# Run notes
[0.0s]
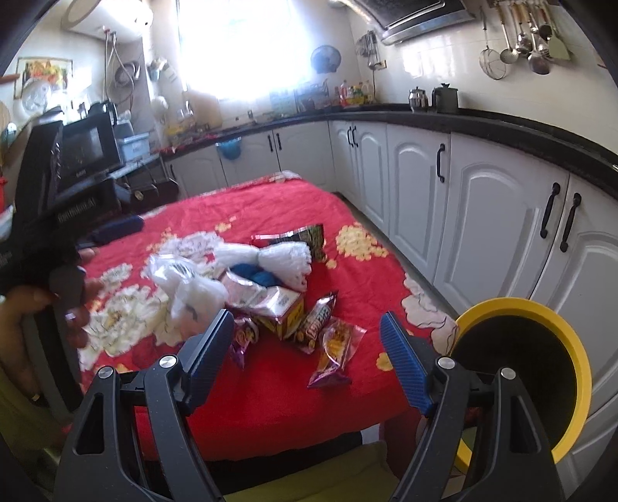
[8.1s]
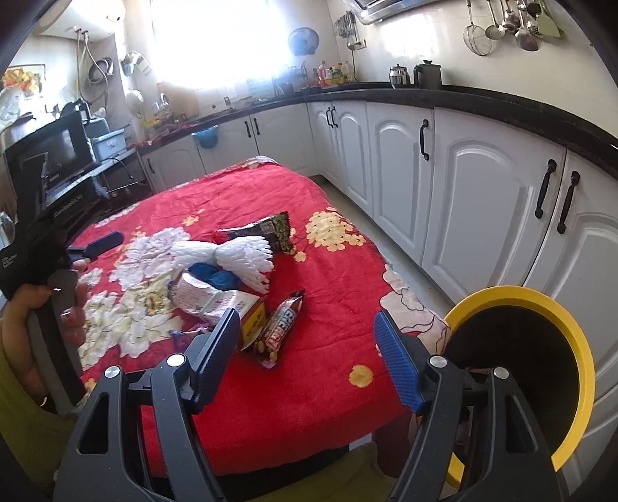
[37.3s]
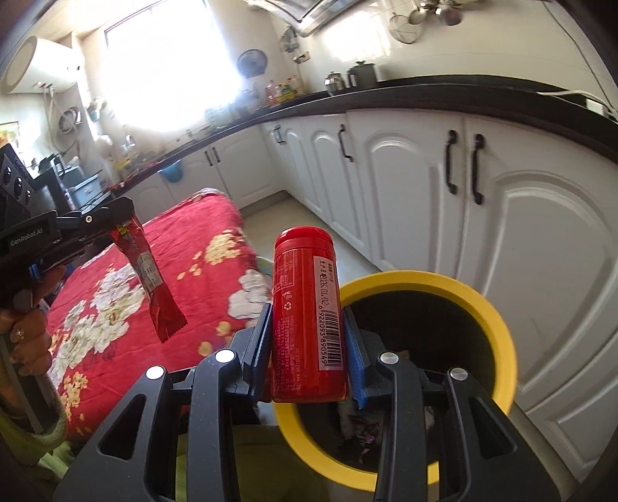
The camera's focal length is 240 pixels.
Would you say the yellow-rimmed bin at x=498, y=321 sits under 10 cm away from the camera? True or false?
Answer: False.
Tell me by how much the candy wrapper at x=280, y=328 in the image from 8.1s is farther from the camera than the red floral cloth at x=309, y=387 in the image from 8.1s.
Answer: 3.2 cm.
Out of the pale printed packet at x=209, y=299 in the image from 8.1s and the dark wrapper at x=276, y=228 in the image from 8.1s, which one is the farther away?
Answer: The dark wrapper.
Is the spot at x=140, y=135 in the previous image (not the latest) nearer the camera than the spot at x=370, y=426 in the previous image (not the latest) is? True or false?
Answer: False.
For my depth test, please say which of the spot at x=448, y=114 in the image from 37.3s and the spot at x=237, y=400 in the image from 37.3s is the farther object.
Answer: The spot at x=448, y=114 in the image from 37.3s.
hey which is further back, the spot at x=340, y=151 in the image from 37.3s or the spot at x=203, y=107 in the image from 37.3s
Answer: The spot at x=203, y=107 in the image from 37.3s.
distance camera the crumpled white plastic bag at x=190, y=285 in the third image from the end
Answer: 19.9 cm.
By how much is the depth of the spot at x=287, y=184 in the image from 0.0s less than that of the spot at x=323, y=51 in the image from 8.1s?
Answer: 96.0 cm.
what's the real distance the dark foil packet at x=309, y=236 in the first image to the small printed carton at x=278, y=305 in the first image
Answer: 12.0 cm.
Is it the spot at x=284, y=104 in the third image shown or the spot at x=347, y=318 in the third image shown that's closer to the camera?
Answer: The spot at x=347, y=318 in the third image shown.
